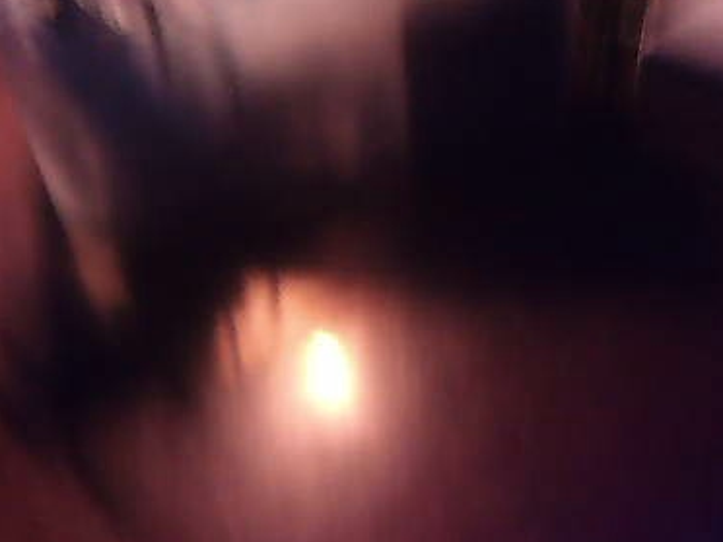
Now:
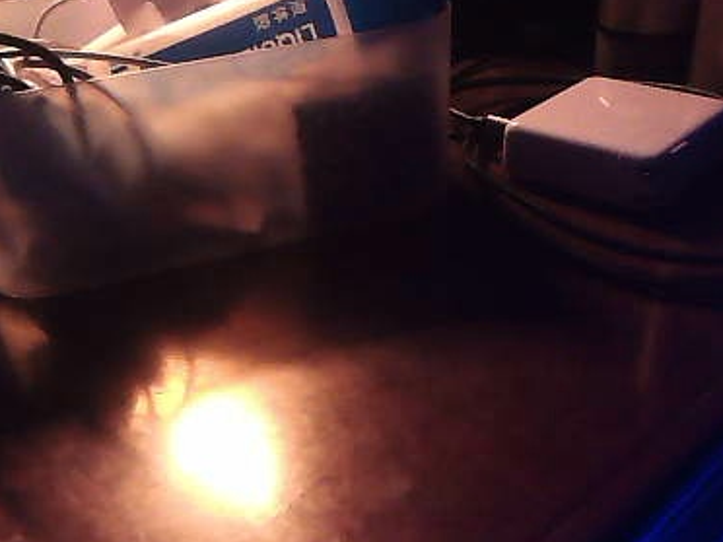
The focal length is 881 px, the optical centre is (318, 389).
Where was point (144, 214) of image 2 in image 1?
[230, 147]
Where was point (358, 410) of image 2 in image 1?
[471, 386]
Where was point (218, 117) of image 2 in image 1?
[313, 34]
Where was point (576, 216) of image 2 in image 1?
out of view
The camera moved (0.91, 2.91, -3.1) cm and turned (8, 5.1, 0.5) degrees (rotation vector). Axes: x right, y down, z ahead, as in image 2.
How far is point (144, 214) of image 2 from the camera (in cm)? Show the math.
In image 1: (230, 147)
Lens distortion: small
Without the rotation = (230, 147) rotated by (-8, -5.1, -0.5) degrees = (152, 274)
Parallax in y = 274 - 214 = 60 px
Pixels from centre = 274 - 389 = -115 px
Depth = (focal length × move down - pixels from centre × move ahead) / parallax = (881 × 2.91 - (-115) × (-3.1)) / 60 = (2563.71 - 356.5) / 60 = 2207.21 / 60 = 36.8 cm
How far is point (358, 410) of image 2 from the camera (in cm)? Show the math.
In image 1: (471, 386)
Lens distortion: small
Without the rotation = (471, 386) rotated by (-8, -5.1, -0.5) degrees = (393, 508)
Parallax in y = 508 - 410 = 98 px
Pixels from centre = 508 - 389 = 119 px
Depth = (focal length × move down - pixels from centre × move ahead) / parallax = (881 × 2.91 - 119 × (-3.1)) / 98 = (2563.71 - (-368.9)) / 98 = 2932.61 / 98 = 29.9 cm
